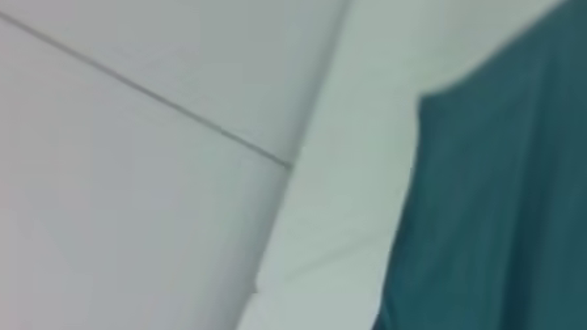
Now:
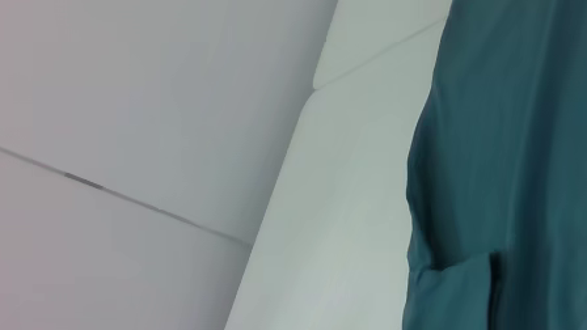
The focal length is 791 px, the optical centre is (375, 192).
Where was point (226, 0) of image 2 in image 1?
[163, 197]
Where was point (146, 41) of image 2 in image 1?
[73, 242]
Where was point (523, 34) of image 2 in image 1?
[479, 256]
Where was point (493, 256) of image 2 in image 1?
out of view
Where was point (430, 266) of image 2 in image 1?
out of view
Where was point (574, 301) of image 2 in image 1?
out of view
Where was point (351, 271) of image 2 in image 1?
out of view
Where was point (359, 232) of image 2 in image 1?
out of view
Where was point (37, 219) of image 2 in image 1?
out of view
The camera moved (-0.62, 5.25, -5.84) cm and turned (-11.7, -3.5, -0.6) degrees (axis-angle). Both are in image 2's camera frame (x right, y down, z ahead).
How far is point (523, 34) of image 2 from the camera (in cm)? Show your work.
Match in image 1: (479, 256)
Lens distortion: small
Without the rotation = (479, 256) rotated by (11.7, 3.5, 0.6) degrees = (529, 95)
Disparity in y = 95 - 34 = 61 px
Pixels from centre = 95 - 192 = -97 px
Depth = (focal length × move down - pixels from centre × move ahead) / disparity = (791 × 5.25 - (-97) × (-5.84)) / 61 = (4152.75 - 566.48) / 61 = 3586.27 / 61 = 58.8 cm
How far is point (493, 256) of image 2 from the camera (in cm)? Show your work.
Match in image 1: out of view, so can't triangulate
Depth by eye ≈ 49.3 cm
